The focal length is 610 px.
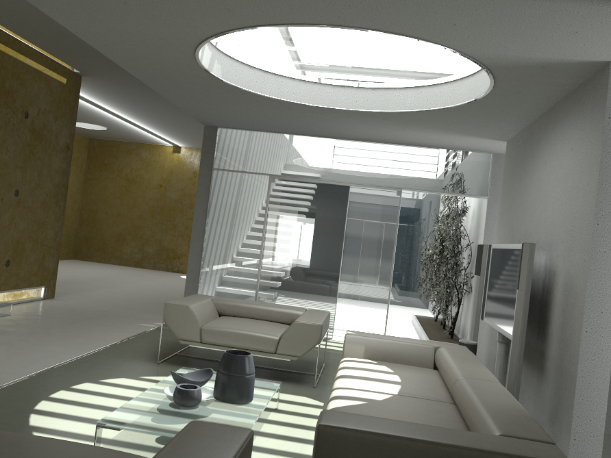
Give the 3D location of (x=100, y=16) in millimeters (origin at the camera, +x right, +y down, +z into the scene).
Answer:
(-1444, -1500, 4226)

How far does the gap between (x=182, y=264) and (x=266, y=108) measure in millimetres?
9663

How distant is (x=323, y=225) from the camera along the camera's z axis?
815 cm

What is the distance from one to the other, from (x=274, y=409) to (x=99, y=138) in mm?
13148

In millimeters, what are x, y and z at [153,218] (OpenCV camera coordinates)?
(-4005, -270, 15859)

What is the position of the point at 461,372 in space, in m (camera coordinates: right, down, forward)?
(0.99, 0.91, 3.89)

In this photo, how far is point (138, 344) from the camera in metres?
6.32

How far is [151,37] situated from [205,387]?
2.64m

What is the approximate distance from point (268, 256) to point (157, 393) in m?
4.37

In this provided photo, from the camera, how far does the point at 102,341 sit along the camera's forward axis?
6.24 m

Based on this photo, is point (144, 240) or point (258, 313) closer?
point (258, 313)

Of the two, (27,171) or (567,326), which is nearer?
(567,326)

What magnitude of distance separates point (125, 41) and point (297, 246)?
4.04 m

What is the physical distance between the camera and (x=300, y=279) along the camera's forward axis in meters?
8.17

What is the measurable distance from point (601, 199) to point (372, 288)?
431 centimetres

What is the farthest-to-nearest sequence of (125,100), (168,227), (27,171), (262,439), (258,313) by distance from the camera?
(168,227)
(125,100)
(27,171)
(258,313)
(262,439)

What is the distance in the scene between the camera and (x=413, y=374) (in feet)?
14.4

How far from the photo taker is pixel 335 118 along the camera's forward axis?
22.7 ft

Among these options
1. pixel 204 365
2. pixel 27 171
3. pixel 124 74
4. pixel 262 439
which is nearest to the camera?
pixel 262 439

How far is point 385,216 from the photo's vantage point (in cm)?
806

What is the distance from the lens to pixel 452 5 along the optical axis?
339cm

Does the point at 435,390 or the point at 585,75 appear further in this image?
the point at 585,75

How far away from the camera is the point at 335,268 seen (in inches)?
320
